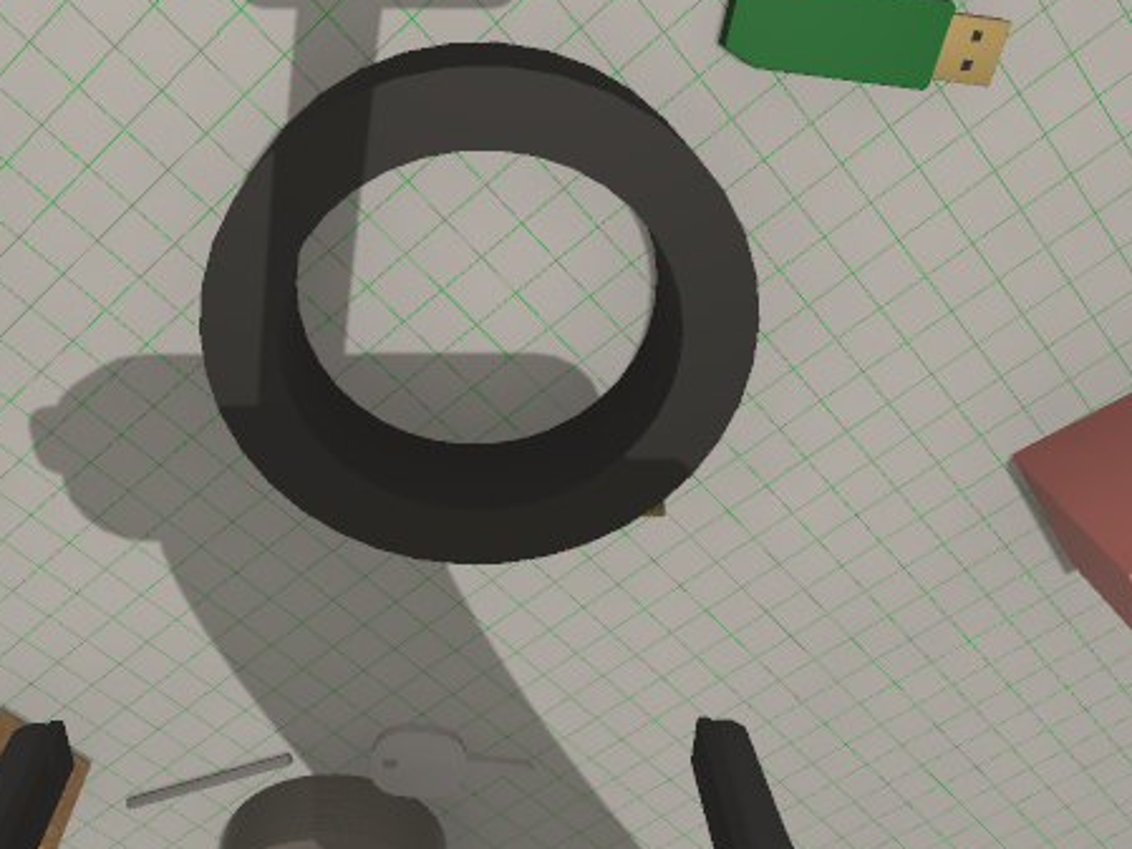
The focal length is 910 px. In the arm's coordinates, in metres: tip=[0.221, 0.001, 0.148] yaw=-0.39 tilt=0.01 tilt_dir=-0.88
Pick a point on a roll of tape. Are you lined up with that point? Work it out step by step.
Roll of tape: at (500, 479)
Spot straight below the gripper: (410, 381)
Gap right in the image ≈ 0.020 m
Gap up in the image ≈ -0.017 m
Image right, in the arm's axes = (cos(yaw), sin(yaw)) = (cos(-0.39), sin(-0.39)) = (0.925, -0.380)
Image up, in the arm's axes = (-sin(yaw), cos(yaw)) = (0.380, 0.925)
Move = gap right · image right + gap up · image up = 0.020 · (0.925, -0.380) + (-0.017) · (0.380, 0.925) = (0.012, -0.023) m
New position = tip + move = (0.221, 0.001) + (0.012, -0.023) = (0.233, -0.022) m
Distance to move = √(0.012² + (-0.023)²) = 0.026 m
Lined up (within 0.02 m)? 0.026 ≥ 0.02, so no
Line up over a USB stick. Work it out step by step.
USB stick: at (858, 34)
Spot straight below the gripper: (410, 381)
Gap right in the image ≈ 0.082 m
Gap up in the image ≈ 0.076 m
Image right, in the arm's axes = (cos(yaw), sin(yaw)) = (cos(-0.39), sin(-0.39)) = (0.925, -0.380)
Image up, in the arm's axes = (-sin(yaw), cos(yaw)) = (0.380, 0.925)
Move = gap right · image right + gap up · image up = 0.082 · (0.925, -0.380) + 0.076 · (0.380, 0.925) = (0.105, 0.039) m
New position = tip + move = (0.221, 0.001) + (0.105, 0.039) = (0.326, 0.040) m
Distance to move = √(0.105² + 0.039²) = 0.112 m
Already lined up (within 0.02 m)? 0.112 ≥ 0.02, so no
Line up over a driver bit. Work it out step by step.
Driver bit: at (210, 782)
Spot straight below the gripper: (410, 381)
Gap right in the image ≈ -0.057 m
Gap up in the image ≈ -0.126 m
Image right, in the arm's axes = (cos(yaw), sin(yaw)) = (cos(-0.39), sin(-0.39)) = (0.925, -0.380)
Image up, in the arm's axes = (-sin(yaw), cos(yaw)) = (0.380, 0.925)
Move = gap right · image right + gap up · image up = -0.057 · (0.925, -0.380) + (-0.126) · (0.380, 0.925) = (-0.101, -0.095) m
New position = tip + move = (0.221, 0.001) + (-0.101, -0.095) = (0.120, -0.094) m
Distance to move = √((-0.101)² + (-0.095)²) = 0.139 m
Already lined up (within 0.02 m)? 0.139 ≥ 0.02, so no
